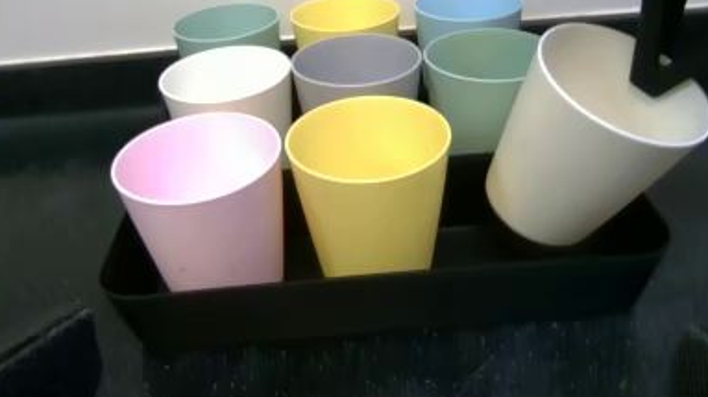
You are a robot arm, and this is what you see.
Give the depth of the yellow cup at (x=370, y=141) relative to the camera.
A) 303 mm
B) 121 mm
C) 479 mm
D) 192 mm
A
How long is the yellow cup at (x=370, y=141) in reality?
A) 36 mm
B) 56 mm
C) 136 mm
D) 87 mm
D
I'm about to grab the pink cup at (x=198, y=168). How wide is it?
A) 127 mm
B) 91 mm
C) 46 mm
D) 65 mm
D
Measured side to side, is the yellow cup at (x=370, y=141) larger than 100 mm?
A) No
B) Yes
A
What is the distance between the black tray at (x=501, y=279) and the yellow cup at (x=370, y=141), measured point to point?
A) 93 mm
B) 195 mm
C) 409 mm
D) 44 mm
A
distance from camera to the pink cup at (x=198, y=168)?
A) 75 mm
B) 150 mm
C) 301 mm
C
